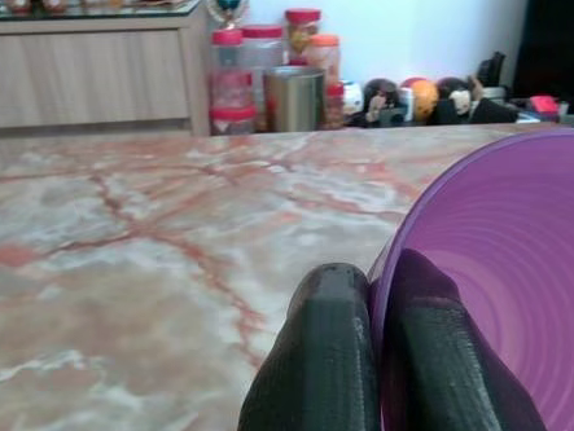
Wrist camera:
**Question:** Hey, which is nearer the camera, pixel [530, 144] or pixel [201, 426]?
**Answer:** Pixel [530, 144].

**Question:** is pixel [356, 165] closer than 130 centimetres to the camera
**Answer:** Yes.

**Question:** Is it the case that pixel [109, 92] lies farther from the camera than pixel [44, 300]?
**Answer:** Yes.

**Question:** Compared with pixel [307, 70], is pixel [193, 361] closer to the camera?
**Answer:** Yes.

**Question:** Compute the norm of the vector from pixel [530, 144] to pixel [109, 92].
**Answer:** 93.3 centimetres.

